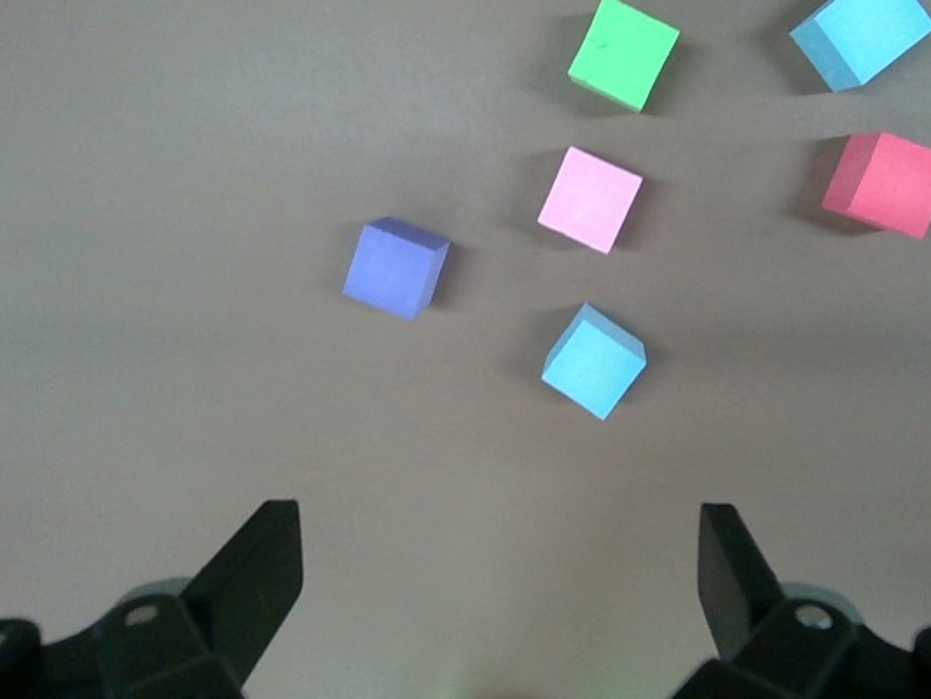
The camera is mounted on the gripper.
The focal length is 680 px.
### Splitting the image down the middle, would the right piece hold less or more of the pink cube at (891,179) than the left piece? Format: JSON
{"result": "more"}

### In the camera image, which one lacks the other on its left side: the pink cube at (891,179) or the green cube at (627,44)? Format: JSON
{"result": "the green cube"}

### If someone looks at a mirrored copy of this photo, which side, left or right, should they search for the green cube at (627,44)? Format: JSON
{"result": "left"}

